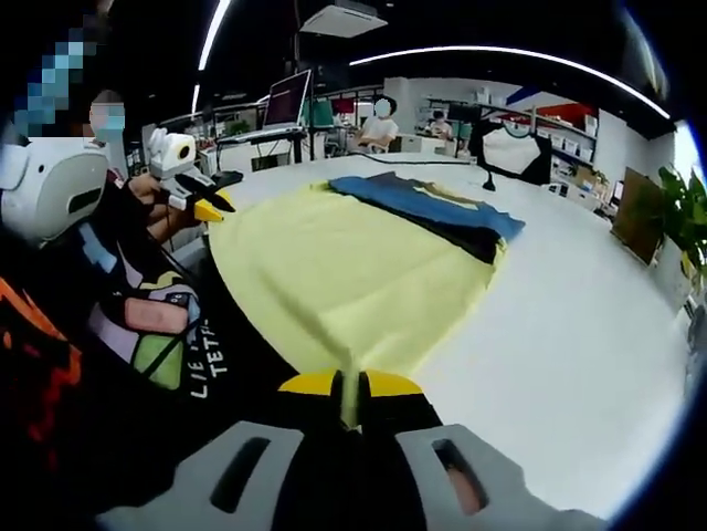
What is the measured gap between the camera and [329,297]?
0.177 metres

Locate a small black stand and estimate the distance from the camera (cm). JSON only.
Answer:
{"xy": [488, 185], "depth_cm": 50.5}

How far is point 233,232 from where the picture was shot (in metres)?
0.273

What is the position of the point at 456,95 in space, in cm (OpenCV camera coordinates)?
(256.9, -409.9, 413.9)

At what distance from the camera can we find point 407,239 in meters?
0.262

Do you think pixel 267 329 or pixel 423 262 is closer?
pixel 267 329

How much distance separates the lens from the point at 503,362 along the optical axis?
0.124m

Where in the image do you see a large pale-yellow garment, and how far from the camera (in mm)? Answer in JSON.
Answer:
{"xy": [331, 266], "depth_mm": 215}

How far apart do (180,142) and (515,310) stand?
1.579ft

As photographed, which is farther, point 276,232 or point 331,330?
point 276,232

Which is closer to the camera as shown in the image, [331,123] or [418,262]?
[418,262]

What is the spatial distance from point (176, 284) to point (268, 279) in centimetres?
10.8

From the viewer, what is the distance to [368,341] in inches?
5.58

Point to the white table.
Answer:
[574, 322]

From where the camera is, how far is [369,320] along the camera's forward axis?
0.158 metres

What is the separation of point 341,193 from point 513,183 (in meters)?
0.715

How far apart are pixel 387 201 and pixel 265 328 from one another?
0.268 meters

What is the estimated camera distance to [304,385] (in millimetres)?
88

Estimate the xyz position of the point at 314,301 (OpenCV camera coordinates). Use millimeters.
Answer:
(-28, 28, 171)

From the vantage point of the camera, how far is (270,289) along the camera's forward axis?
0.607 ft
